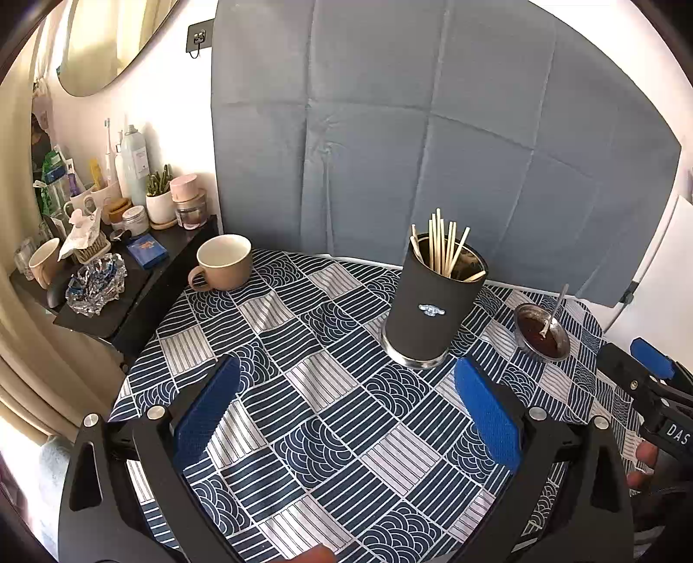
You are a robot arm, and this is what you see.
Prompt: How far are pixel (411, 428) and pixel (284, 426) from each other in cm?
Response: 15.7

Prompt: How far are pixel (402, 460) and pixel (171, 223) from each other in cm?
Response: 57.1

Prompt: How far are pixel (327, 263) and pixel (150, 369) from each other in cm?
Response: 37.6

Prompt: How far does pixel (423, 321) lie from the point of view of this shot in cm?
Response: 31.8

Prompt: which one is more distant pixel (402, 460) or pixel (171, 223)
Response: pixel (171, 223)

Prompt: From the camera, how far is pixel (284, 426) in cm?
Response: 28.0

